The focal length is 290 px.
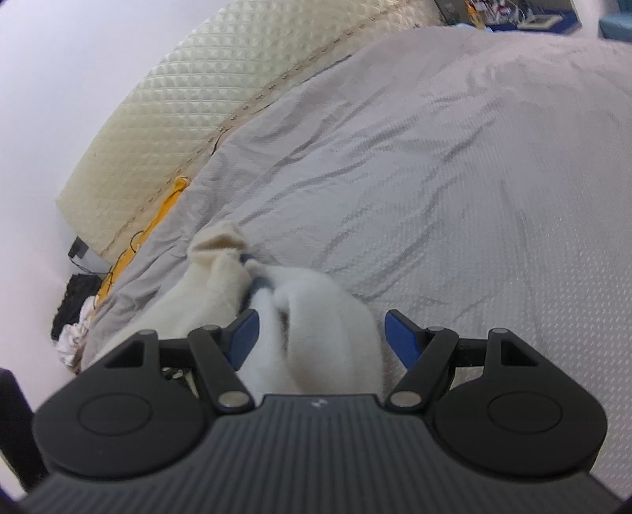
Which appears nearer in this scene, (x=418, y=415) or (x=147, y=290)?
(x=418, y=415)

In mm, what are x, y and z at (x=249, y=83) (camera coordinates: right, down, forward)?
(-252, -561, 875)

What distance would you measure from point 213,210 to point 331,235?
45.4cm

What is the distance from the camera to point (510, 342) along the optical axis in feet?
0.241

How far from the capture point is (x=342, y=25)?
81.4 cm

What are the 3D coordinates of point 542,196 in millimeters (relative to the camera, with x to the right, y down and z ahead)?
(213, -48, 221)

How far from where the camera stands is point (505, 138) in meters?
0.289

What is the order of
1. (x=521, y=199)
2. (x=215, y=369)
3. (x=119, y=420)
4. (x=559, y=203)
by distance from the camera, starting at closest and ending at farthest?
(x=119, y=420) → (x=215, y=369) → (x=559, y=203) → (x=521, y=199)

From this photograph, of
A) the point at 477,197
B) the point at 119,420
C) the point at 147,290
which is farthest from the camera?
the point at 147,290

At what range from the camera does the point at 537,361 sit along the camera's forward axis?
6.0 cm

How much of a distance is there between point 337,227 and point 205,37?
35.70 inches

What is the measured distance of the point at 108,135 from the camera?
845 mm

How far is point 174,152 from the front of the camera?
0.939 metres

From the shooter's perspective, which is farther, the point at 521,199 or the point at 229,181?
the point at 229,181

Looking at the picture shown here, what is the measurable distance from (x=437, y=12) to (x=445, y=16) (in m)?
0.046

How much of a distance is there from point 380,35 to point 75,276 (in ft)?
6.068

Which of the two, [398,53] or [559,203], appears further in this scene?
[398,53]

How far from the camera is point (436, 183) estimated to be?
1.085ft

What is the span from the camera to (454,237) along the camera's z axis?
26.8cm

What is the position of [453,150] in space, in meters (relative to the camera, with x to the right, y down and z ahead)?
(0.174, -0.127, 0.345)

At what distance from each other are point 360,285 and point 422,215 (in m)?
0.105

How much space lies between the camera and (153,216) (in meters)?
1.031

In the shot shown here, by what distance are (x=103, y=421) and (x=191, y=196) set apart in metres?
0.770
